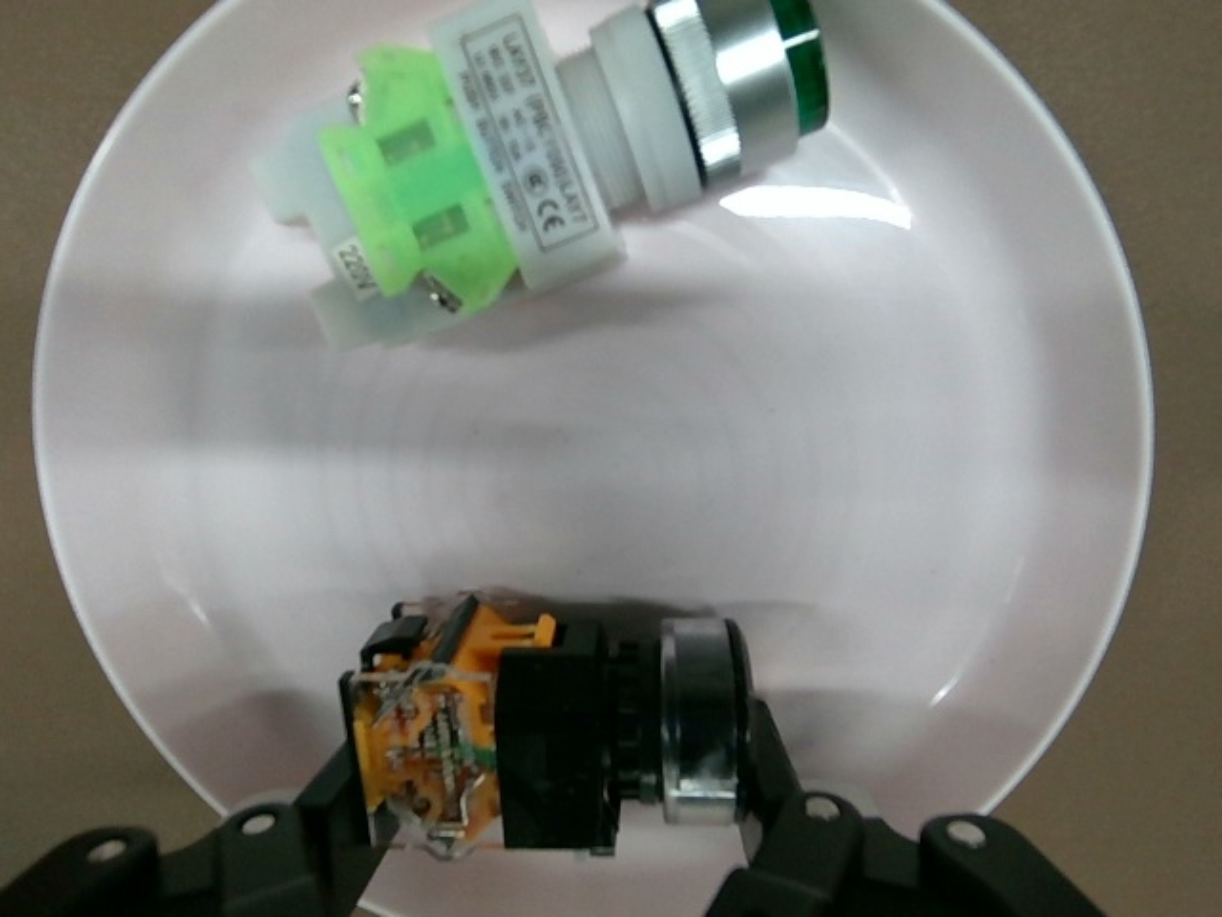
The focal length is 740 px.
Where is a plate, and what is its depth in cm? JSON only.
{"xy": [917, 480], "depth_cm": 13.3}
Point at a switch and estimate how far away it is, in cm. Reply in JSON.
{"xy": [516, 738], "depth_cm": 11.9}
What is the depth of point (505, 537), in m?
0.14
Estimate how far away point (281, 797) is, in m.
0.12
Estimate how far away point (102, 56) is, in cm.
12.7
